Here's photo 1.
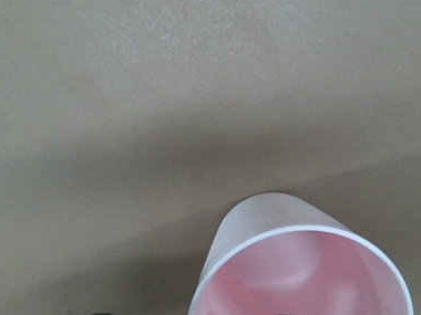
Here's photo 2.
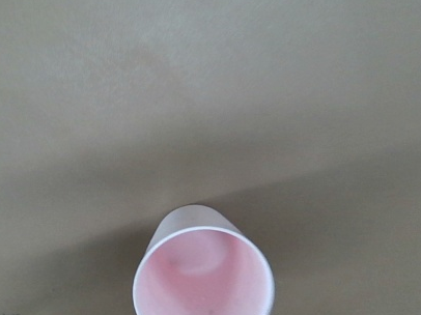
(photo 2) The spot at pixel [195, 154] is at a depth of 28.3 centimeters.
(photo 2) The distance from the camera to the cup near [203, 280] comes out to 28.2 centimeters.
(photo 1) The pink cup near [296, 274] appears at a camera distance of 21.4 centimeters.
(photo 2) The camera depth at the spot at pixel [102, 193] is 27.9 centimeters.
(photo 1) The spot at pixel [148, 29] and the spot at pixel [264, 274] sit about 13.2 centimeters from each other.
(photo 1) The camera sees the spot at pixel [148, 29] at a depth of 20.0 centimeters.
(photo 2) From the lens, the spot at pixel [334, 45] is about 28.4 centimeters away.
